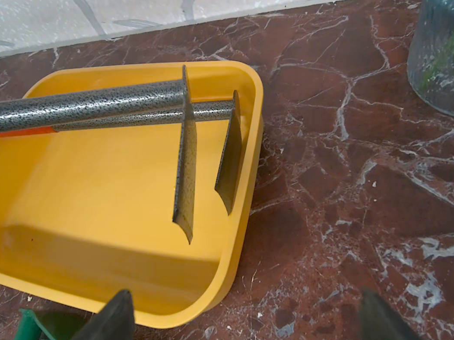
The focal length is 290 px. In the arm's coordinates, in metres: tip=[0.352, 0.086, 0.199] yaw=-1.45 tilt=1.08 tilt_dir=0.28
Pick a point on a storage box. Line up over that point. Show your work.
Storage box: at (89, 225)
Spot straight below the gripper: (309, 331)
Gap right in the image ≈ -0.254 m
Gap up in the image ≈ 0.102 m
Image right, in the arm's axes = (cos(yaw), sin(yaw)) = (cos(-1.45), sin(-1.45)) = (0.121, -0.993)
Image up, in the arm's axes = (-sin(yaw), cos(yaw)) = (0.993, 0.121)
Move = gap right * image right + gap up * image up = -0.254 * (0.121, -0.993) + 0.102 * (0.993, 0.121) = (0.071, 0.265) m
Target = tip + move = (0.352, 0.086) + (0.071, 0.265) = (0.423, 0.351) m
Length of the move = sqrt(0.071^2 + 0.265^2) = 0.274 m
Lined up before the move (within 0.02 m)? 0.274 >= 0.02, so no
